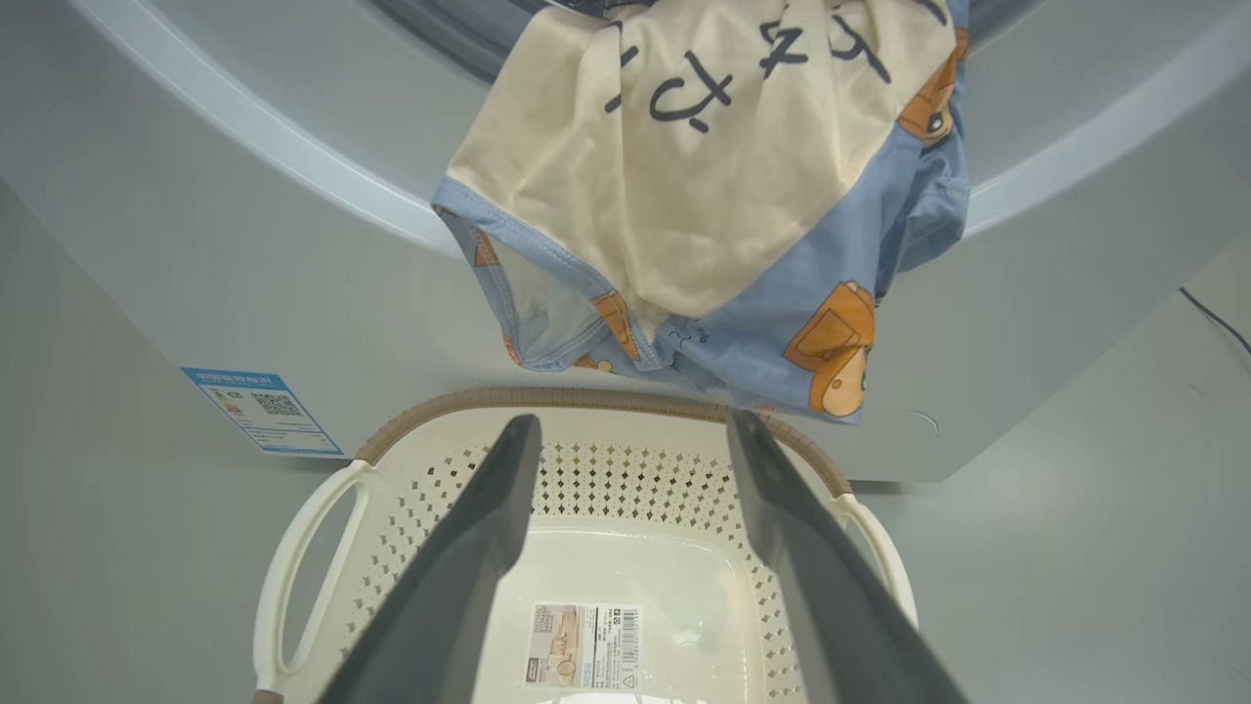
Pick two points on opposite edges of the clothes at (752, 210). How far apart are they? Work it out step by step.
Real size ≈ 20.0 cm
Edge pixels: (433, 209), (967, 212)
Apparent size = √((967 - 433)² + (212 - 209)²) = 534 px
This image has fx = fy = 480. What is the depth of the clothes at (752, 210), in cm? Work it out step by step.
Distance from the camera = focal length · real size / apparent size = 480 · 20.0 / 534 = 18.0 cm
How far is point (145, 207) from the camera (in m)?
0.209
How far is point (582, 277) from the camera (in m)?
0.196
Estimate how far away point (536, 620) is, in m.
0.350
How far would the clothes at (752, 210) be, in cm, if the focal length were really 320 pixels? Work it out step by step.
Distance from the camera = focal length · real size / apparent size = 320 · 20.0 / 534 = 12.0 cm
